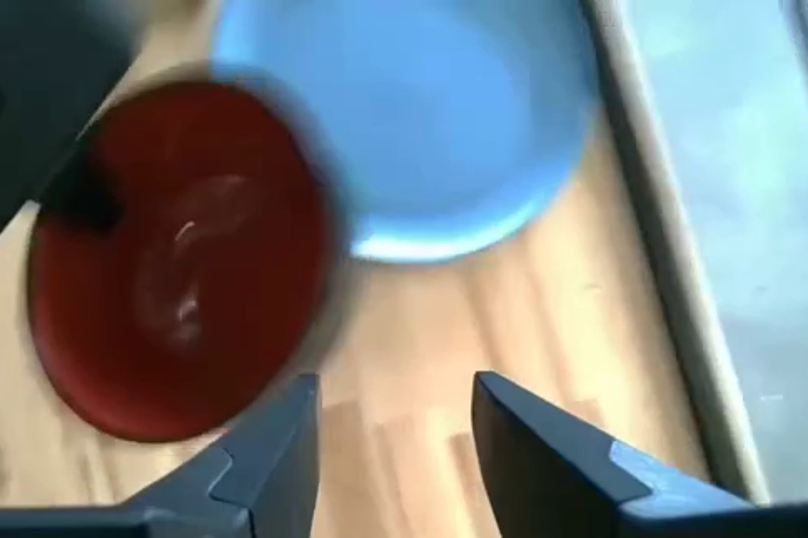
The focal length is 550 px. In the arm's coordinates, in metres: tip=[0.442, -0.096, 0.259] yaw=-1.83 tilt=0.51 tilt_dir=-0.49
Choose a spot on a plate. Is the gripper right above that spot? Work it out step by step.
Plate: at (444, 86)
Where the gripper would land: (318, 381)
Gap right in the picture ≈ 0.096 m
Gap up in the picture ≈ 0.224 m
Picture right, in the arm's axes = (cos(yaw), sin(yaw)) = (cos(-1.83), sin(-1.83)) = (-0.256, -0.967)
Picture up, in the arm's axes = (-sin(yaw), cos(yaw)) = (0.967, -0.256)
Move = gap right * picture right + gap up * picture up = 0.096 * (-0.256, -0.967) + 0.224 * (0.967, -0.256) = (0.192, -0.150) m
New position = tip + move = (0.442, -0.096) + (0.192, -0.150) = (0.634, -0.246) m
Distance to move = sqrt(0.192^2 + (-0.150)^2) = 0.244 m
Lined up (within 0.02 m)? 0.244 >= 0.02, so no
